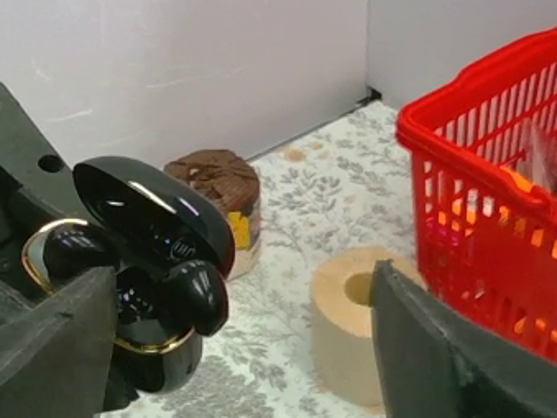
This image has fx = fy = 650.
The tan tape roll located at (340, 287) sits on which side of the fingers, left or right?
In the photo, the tan tape roll located at (340, 287) is found to the right of the gripper.
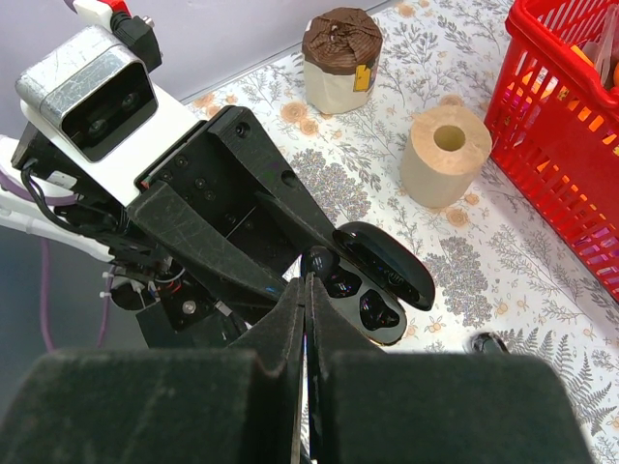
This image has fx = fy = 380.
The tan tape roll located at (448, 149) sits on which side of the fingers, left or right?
In the photo, the tan tape roll located at (448, 149) is found to the right of the gripper.
